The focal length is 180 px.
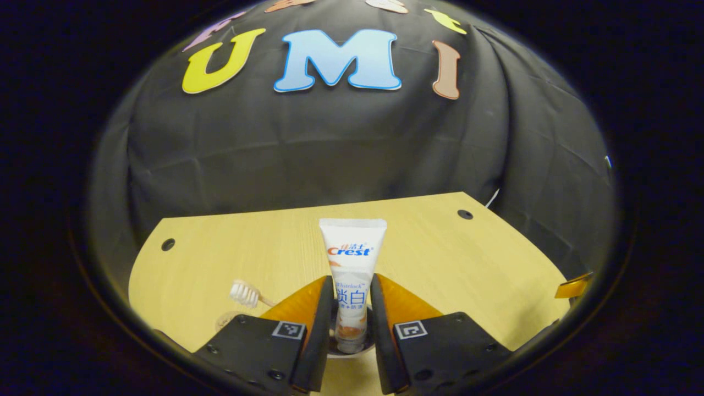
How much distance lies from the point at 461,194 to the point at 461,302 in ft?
1.695

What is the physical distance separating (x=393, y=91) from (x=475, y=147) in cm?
46.5

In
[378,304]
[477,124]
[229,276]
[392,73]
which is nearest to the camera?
[378,304]

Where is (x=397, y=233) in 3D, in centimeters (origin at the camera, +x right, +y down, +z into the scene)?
(10.5, 9.0, 40.7)

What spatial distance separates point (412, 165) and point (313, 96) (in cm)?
41.6

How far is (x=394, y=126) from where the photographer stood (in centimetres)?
49.4

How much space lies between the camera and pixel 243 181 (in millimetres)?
473

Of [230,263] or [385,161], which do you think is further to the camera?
[385,161]

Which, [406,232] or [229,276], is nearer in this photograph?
[229,276]

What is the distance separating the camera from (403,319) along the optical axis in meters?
0.067

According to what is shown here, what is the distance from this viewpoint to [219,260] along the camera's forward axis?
278 millimetres

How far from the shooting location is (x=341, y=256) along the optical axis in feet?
0.301

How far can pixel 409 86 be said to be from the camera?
1.395 ft

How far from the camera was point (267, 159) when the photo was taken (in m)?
0.454

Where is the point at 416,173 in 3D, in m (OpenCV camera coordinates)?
(0.229, -0.112, 0.610)

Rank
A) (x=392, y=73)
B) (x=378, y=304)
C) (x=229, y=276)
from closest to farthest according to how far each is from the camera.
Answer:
(x=378, y=304) → (x=229, y=276) → (x=392, y=73)

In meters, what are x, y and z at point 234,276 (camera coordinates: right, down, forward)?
(-0.234, 0.168, 0.255)

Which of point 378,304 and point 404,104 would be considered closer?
point 378,304

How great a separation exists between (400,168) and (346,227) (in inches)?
21.19

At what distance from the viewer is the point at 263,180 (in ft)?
1.607

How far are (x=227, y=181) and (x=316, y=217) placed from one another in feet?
1.085

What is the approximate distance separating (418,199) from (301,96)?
508 millimetres

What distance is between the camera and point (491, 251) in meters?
0.322
